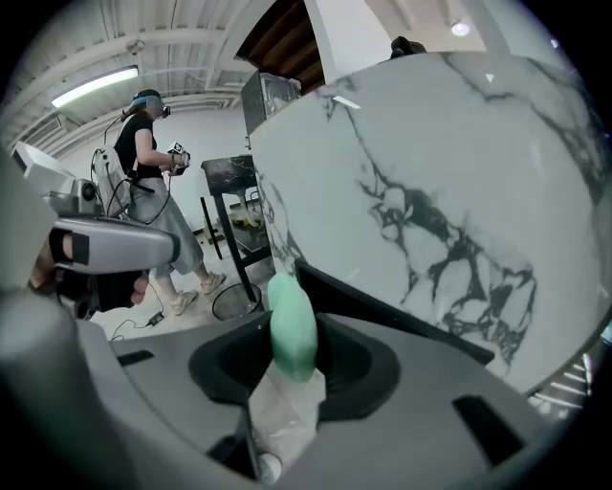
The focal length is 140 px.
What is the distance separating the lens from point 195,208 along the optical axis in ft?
7.69

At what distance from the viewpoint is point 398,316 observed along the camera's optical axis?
4.63 inches

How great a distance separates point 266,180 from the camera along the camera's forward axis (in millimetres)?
219

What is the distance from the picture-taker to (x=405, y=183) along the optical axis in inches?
3.27

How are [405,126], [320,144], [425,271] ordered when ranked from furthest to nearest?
[320,144]
[425,271]
[405,126]

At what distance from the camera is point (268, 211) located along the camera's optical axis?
25.3cm

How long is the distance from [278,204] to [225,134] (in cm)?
331.5

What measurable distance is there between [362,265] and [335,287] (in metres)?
0.05

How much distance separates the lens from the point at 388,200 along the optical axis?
0.10 meters

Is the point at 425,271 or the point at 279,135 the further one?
the point at 279,135

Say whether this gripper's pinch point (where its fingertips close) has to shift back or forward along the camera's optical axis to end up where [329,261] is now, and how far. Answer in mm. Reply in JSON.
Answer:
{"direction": "forward", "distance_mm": 70}

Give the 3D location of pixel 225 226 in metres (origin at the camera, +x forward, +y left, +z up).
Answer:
(0.627, 0.349, 0.083)

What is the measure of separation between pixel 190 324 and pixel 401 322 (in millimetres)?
1161

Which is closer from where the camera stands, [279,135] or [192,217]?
[279,135]

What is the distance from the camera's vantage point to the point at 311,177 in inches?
5.84

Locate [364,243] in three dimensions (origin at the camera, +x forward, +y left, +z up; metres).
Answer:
(0.129, -0.061, 0.000)

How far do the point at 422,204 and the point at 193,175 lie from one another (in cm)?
317.5

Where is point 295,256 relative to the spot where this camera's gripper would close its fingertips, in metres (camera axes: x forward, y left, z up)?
(0.130, 0.002, 0.033)

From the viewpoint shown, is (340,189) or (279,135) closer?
(340,189)

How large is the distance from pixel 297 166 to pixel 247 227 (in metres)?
1.21

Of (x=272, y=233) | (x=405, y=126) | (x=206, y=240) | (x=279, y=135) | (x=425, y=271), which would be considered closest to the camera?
(x=405, y=126)

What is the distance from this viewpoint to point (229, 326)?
0.248 feet

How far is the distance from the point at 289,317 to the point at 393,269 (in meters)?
0.10

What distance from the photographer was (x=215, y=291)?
1.05m

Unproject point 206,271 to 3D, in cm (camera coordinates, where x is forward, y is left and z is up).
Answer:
(100.5, 73.6, -21.3)

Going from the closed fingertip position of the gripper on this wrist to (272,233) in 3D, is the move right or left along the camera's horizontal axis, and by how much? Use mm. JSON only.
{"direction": "left", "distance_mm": 47}

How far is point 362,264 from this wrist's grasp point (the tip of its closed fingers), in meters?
0.08
